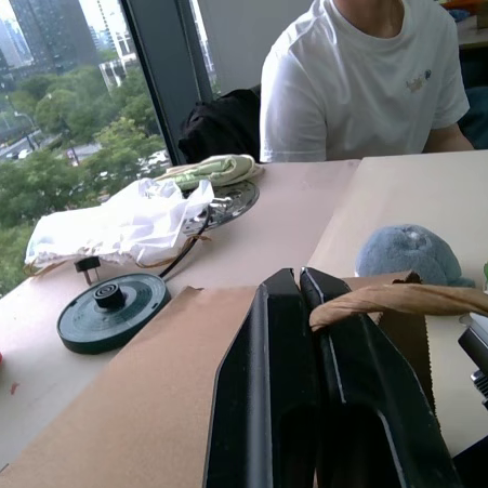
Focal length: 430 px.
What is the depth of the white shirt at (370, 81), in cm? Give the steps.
Physical size ≈ 40.1 cm
Opposite edges: (261, 81), (462, 81)
Apparent size = 462 - 261 = 201 px
Depth = focal length * physical size / apparent size = 430 * 40.1 / 201 = 85.8 cm
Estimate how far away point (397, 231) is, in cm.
35.4
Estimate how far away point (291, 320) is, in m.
0.068
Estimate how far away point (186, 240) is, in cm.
53.3
